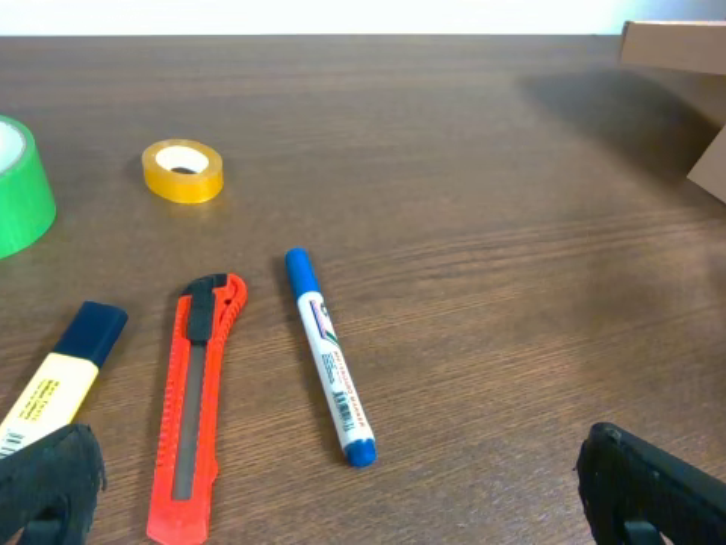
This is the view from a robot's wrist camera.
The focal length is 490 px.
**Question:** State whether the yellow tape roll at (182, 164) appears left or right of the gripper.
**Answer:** left

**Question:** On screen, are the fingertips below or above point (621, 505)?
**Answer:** above

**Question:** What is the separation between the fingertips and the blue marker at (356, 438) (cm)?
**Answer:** ~13.8 cm

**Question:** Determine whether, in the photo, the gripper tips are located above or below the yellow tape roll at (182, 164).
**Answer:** below

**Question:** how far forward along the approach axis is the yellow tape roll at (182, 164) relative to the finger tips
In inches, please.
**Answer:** ~11.4 in

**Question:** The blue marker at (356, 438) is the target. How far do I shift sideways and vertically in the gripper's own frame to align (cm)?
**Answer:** right by 0.5 cm and down by 9.6 cm

